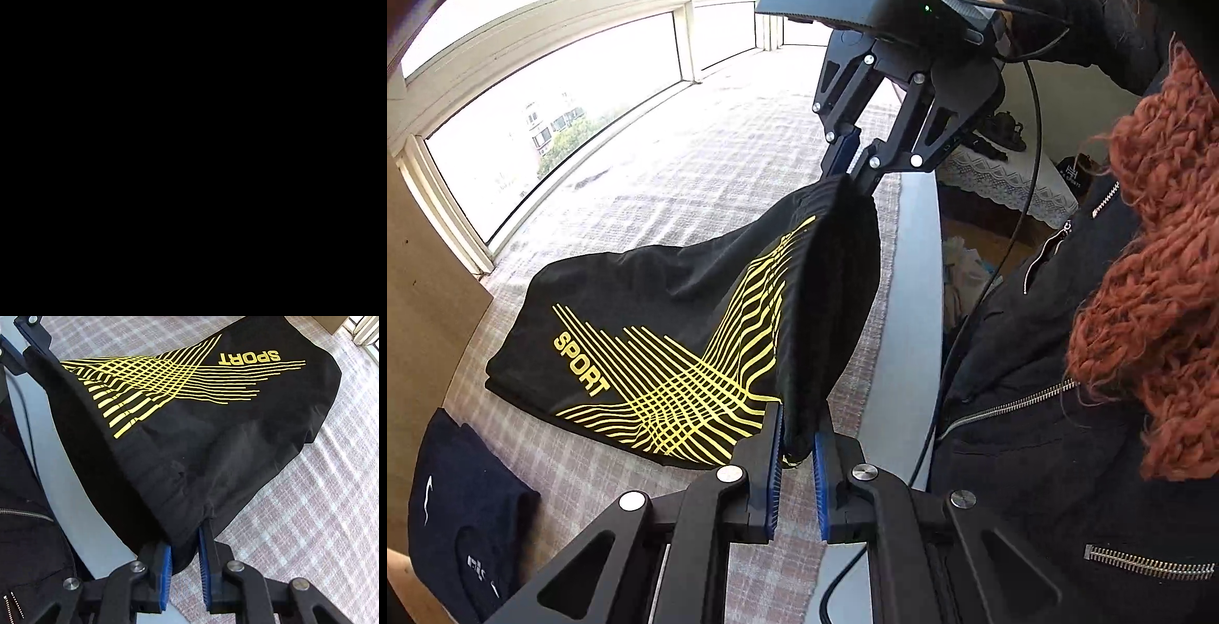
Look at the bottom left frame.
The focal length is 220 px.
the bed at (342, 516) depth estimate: 11.3 in
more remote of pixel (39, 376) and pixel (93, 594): pixel (39, 376)
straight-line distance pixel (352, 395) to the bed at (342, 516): 10.0 in
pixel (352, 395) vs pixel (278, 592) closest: pixel (278, 592)
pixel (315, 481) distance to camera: 11.5 in
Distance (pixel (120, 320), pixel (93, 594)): 17.2 in
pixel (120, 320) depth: 12.9 in
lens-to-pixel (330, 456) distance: 12.0 in
